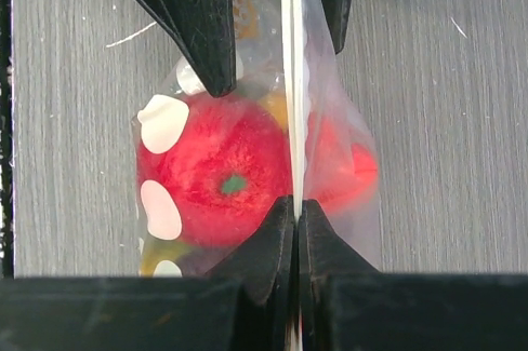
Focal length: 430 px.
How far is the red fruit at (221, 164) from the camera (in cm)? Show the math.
Actual size ≈ 5.6 cm
Endpoints: (177, 206), (272, 118)
Size in the image = sqrt((272 - 177)^2 + (206 - 118)^2) = 129 px
Depth = focal length * actual size / size in the image = 430 * 5.6 / 129 = 18.7 cm
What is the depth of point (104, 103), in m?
0.314
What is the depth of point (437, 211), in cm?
38.9
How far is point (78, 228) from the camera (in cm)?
30.5
